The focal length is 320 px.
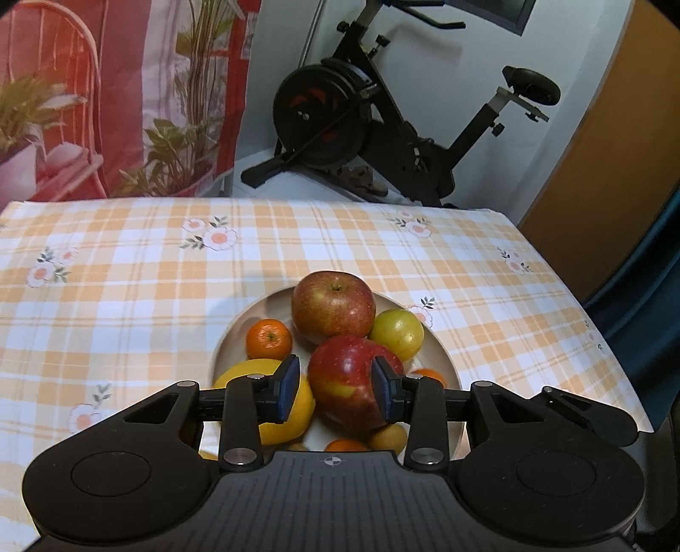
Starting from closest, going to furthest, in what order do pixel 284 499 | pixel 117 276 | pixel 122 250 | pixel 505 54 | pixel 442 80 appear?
pixel 284 499 → pixel 117 276 → pixel 122 250 → pixel 505 54 → pixel 442 80

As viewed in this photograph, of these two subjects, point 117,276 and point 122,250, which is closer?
point 117,276

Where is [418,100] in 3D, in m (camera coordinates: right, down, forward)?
(0.379, -0.825, 1.189)

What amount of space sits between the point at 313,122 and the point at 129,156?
85.7cm

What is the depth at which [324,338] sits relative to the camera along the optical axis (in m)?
0.232

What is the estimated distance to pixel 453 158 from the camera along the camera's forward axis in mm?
1015

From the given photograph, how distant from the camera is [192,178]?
2.533 ft

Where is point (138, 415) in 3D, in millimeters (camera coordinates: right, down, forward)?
(-56, 36, 73)

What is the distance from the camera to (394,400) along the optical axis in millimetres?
105

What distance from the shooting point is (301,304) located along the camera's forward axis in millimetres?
233

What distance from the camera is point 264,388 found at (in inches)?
4.22

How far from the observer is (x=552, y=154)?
1005 millimetres

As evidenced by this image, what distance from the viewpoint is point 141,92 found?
1.517 ft

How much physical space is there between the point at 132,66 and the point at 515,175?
1.392 m

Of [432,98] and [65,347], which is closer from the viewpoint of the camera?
[65,347]

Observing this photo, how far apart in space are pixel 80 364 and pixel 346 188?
1.327 metres

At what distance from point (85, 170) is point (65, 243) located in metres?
0.288

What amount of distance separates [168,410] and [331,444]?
12.9cm

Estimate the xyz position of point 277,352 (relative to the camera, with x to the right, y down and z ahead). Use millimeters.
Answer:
(-40, 46, 223)

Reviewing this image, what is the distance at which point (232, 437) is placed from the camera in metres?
0.068

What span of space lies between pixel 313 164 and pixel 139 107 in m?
0.932

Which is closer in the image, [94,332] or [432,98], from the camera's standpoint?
[94,332]

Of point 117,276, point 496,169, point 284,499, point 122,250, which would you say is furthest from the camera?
point 496,169
